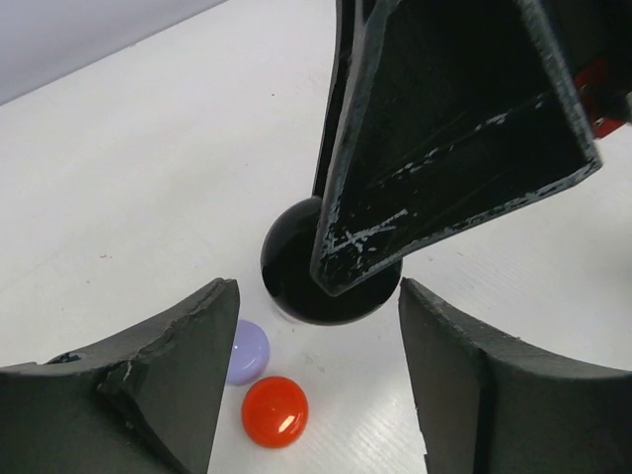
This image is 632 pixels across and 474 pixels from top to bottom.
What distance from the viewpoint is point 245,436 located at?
282 mm

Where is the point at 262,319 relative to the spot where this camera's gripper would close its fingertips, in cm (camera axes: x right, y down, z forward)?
(-4.6, 4.9, 18.1)

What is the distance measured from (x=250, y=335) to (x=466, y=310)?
0.185 metres

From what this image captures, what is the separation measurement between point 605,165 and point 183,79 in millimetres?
522

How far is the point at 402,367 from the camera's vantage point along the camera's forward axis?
309 mm

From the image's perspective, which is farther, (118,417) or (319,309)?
(319,309)

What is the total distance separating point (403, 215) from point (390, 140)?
0.073 feet

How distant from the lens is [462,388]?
0.081m

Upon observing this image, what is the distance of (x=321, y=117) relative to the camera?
46.8 cm

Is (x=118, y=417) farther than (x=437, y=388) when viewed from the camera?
No

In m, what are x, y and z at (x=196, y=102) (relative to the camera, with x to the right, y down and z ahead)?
(-0.151, -0.174, 0.484)

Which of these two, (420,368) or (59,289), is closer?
(420,368)

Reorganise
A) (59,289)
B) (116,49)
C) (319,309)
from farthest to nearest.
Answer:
(116,49)
(59,289)
(319,309)

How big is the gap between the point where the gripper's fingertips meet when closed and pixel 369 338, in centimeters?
18.9

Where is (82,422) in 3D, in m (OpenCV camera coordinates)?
(-0.035, 0.027, 0.057)

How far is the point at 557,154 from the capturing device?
0.291 ft

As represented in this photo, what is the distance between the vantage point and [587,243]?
0.372 meters

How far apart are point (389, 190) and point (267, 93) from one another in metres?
0.435

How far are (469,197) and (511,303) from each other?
10.96 inches

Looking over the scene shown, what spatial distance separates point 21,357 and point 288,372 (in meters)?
0.219

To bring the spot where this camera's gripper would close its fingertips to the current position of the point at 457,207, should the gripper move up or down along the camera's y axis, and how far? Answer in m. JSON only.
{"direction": "up", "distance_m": 0.027}

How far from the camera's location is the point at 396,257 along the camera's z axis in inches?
4.53

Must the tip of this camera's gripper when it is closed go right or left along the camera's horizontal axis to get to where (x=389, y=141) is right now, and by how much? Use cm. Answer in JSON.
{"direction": "right", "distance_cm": 1.8}

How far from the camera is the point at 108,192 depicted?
0.406 metres

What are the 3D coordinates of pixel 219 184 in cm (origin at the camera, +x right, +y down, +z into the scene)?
(-10.3, -6.0, 41.1)

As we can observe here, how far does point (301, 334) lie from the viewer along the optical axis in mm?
324

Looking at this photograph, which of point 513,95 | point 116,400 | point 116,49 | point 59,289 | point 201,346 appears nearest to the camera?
point 116,400
